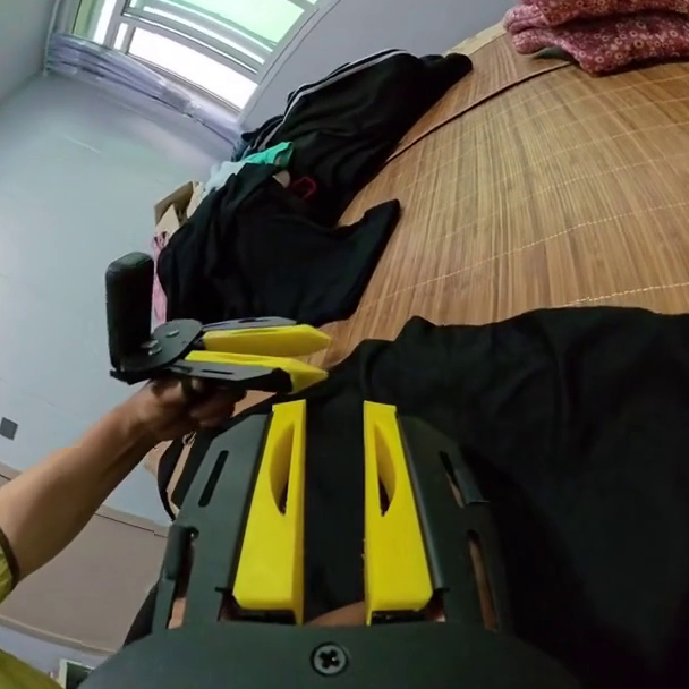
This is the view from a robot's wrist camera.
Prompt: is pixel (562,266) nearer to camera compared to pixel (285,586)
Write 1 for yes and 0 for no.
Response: 0

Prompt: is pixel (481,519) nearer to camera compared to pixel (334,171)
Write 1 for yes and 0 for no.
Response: 1

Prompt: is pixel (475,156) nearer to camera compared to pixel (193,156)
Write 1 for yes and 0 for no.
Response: 1

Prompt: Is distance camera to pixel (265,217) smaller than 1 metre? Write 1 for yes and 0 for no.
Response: 1

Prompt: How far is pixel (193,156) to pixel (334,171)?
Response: 2.22 metres

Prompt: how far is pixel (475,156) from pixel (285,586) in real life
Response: 0.45 metres

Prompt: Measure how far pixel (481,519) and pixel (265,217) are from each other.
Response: 0.57 metres

